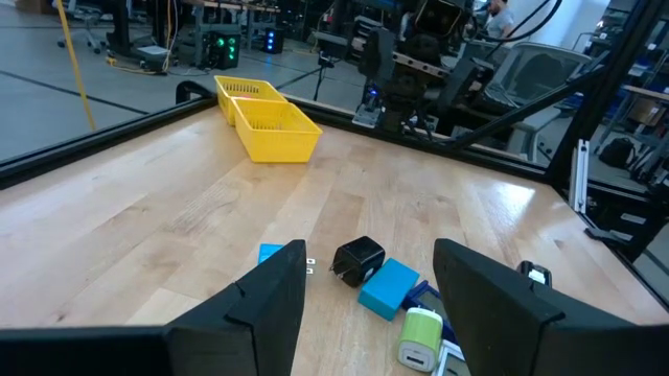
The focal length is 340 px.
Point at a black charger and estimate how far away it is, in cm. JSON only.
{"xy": [361, 254], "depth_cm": 31.6}
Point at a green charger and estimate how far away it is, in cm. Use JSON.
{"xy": [419, 346], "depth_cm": 24.4}
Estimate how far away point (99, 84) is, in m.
3.261
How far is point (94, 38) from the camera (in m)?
4.283
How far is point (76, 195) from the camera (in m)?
0.352
